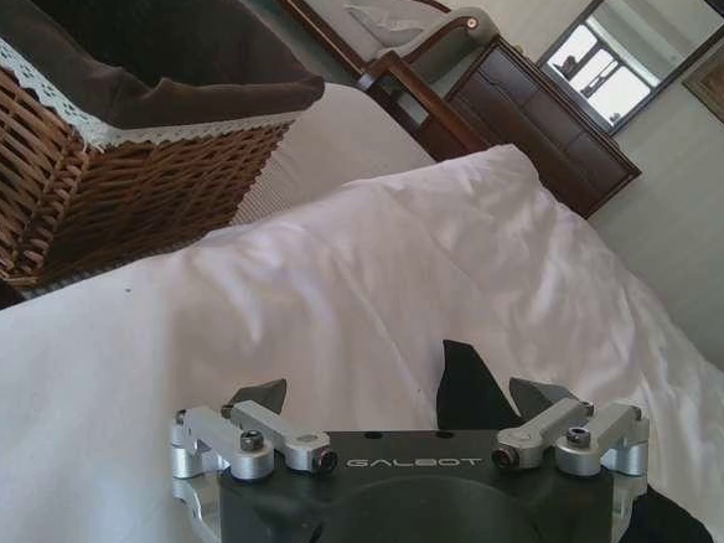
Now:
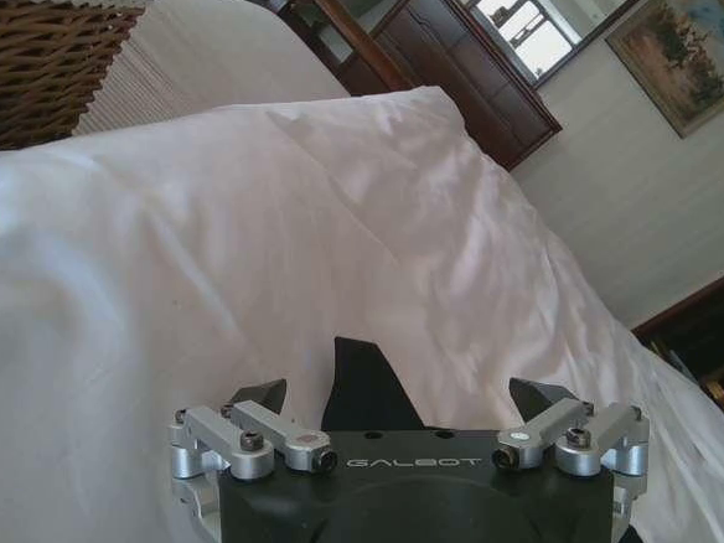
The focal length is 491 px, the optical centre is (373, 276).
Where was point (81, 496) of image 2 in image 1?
[323, 402]
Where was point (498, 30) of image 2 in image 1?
[570, 82]
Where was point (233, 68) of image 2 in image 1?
[335, 144]
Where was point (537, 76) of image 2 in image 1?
[612, 122]
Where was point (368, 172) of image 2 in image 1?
[456, 226]
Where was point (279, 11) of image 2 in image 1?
[367, 90]
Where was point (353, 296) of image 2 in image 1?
[452, 317]
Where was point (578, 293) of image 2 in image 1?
[660, 332]
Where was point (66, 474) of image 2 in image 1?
[316, 389]
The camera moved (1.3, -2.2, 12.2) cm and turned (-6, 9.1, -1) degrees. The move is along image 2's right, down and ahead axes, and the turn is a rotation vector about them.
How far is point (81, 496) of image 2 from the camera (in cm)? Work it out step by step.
Match in image 1: (323, 402)
Lens distortion: small
With the camera's turn undone = (323, 402) rotated by (6, -9.1, 1) degrees = (242, 350)
Disparity in x = 242 - 81 = 161 px
Pixels from centre = 242 - 373 = -131 px
Depth = (focal length · move right - pixels from centre · move ahead) / disparity = (491 · 1.3 - (-131) · 12.2) / 161 = (638.3 - (-1598.2)) / 161 = 2236.5 / 161 = 13.9 cm
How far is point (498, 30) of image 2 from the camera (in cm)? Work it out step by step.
Match in image 1: (570, 82)
Lens distortion: small
With the camera's turn undone = (570, 82) rotated by (6, -9.1, 1) degrees = (495, 34)
Disparity in y = 34 - 30 = 4 px, too small to triangulate
Depth ≈ 300.9 cm
